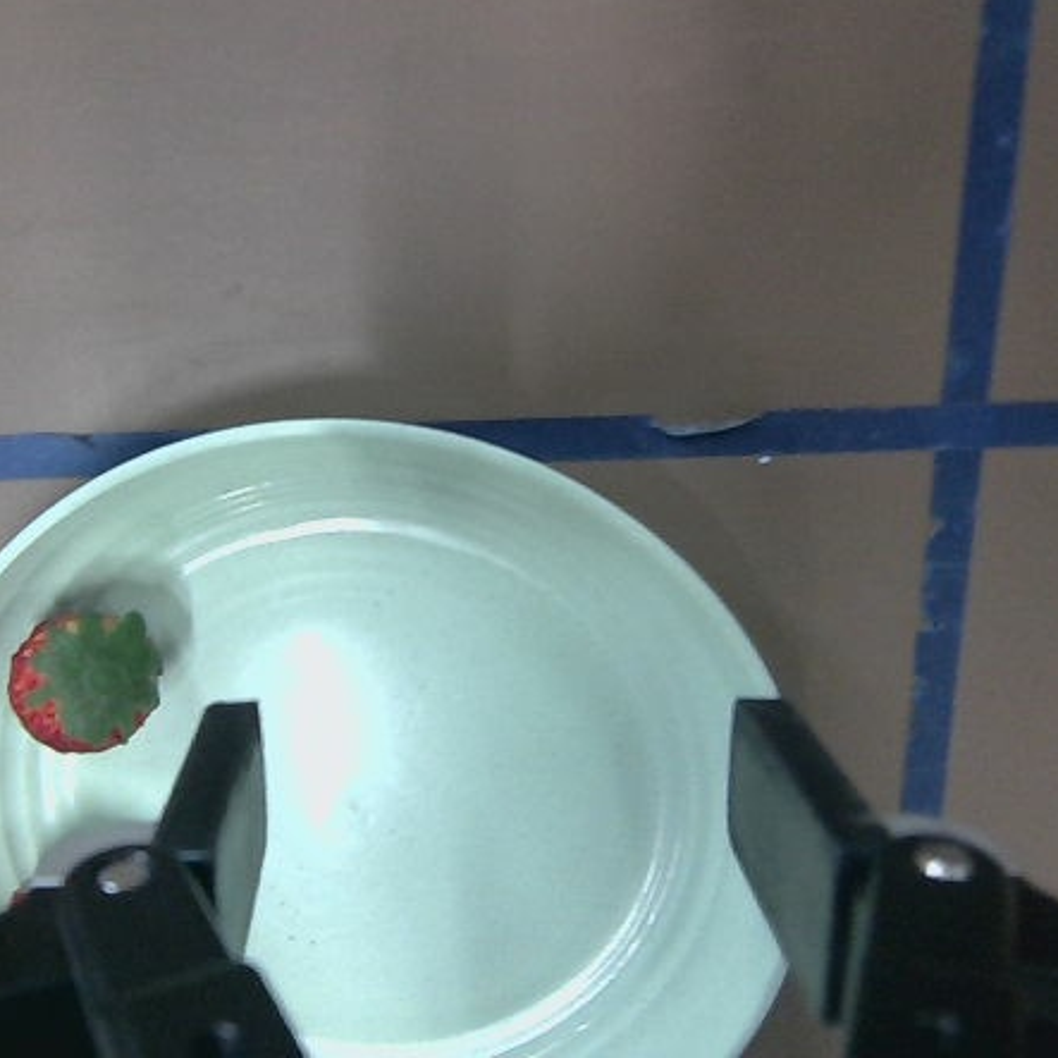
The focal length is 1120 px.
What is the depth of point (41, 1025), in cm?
9.9
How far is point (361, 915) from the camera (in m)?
0.27
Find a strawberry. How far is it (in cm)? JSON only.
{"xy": [82, 689], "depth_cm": 22.4}
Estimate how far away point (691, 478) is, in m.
0.24
